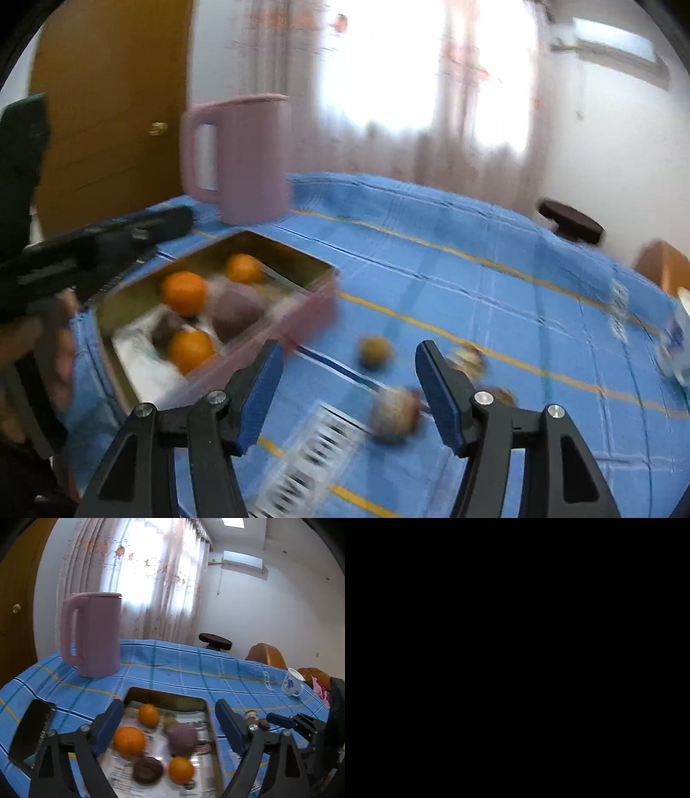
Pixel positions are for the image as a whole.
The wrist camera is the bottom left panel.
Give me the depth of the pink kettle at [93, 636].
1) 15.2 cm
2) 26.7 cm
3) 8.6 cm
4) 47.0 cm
2
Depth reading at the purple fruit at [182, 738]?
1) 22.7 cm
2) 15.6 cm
2
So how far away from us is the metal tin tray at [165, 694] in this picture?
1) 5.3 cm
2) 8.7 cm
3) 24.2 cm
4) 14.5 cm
3
